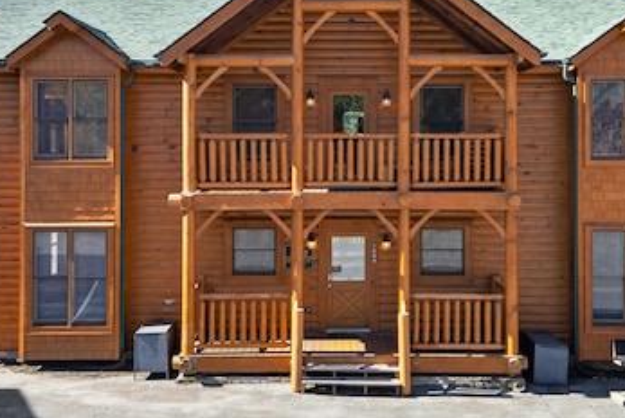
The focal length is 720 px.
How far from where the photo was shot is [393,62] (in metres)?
14.8

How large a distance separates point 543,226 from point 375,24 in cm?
543

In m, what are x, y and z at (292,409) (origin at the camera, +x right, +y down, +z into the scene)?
(-0.32, 3.32, 12.01)

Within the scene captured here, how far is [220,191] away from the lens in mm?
13442

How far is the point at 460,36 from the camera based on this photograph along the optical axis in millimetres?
14550

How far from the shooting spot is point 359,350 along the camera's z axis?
528 inches

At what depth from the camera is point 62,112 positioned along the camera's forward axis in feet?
48.0

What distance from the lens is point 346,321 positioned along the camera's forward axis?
49.4 feet

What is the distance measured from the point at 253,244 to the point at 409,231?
368 cm

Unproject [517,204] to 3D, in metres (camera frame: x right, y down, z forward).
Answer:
(3.72, -0.08, 12.77)

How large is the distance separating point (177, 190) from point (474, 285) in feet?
21.3

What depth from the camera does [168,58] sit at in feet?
42.9

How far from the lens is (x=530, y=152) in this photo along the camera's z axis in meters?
14.6

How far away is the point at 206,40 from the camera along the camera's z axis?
13.4 m

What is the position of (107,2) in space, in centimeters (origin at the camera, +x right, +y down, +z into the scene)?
(-501, -505, 1762)

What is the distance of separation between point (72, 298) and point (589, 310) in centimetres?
1040

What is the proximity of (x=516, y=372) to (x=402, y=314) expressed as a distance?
235 centimetres

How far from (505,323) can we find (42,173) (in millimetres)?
9608
